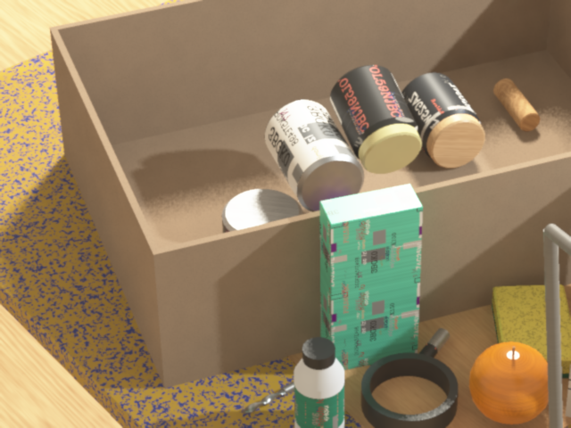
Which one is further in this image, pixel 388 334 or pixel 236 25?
pixel 236 25

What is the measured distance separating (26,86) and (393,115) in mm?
516

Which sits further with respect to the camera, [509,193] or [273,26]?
[273,26]

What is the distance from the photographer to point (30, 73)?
88.13 inches

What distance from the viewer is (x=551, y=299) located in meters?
1.569

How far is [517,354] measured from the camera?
68.57 inches

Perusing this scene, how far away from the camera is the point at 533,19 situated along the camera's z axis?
87.28 inches

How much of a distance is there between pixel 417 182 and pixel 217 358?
36.3 cm

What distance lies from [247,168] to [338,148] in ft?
0.631

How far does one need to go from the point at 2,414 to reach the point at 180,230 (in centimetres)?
87.5

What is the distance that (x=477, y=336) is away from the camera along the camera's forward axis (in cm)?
186.7

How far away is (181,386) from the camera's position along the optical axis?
1.822m

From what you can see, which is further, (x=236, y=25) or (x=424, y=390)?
(x=236, y=25)

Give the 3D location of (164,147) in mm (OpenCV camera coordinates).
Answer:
(-136, -75, 2115)

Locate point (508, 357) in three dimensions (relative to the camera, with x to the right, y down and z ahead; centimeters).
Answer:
(20.6, 13.3, 173.9)

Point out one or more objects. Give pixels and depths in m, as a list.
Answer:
- jar (376,119): 1.914 m
- bottle (318,386): 1.712 m

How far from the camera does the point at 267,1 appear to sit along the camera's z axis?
2.073 m

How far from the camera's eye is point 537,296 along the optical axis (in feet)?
6.139
